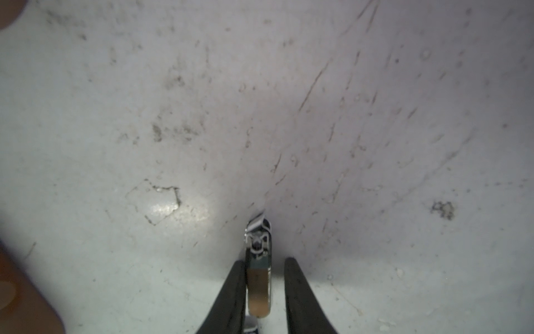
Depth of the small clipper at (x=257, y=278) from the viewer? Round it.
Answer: 9 centimetres
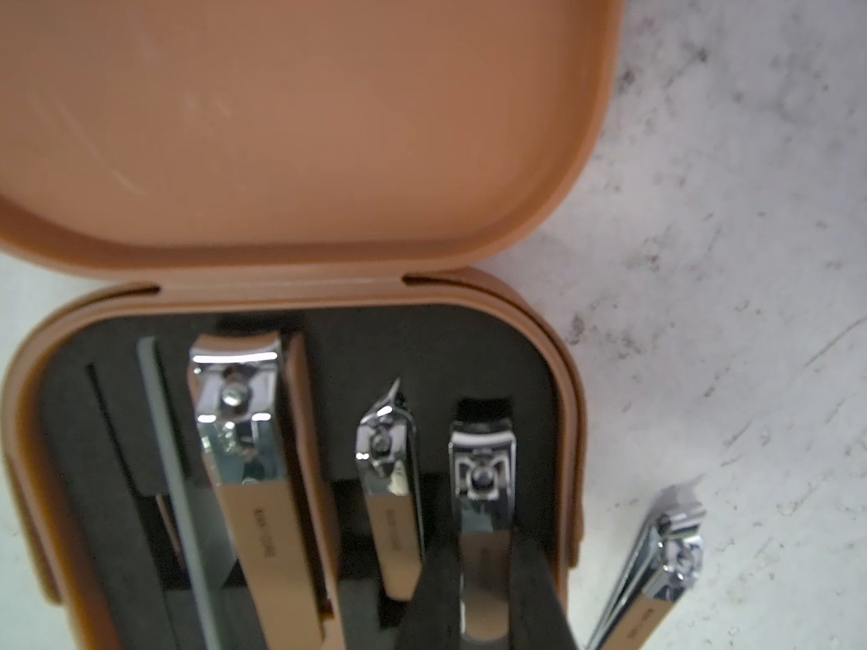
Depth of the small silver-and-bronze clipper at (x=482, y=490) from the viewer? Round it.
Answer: 8 centimetres
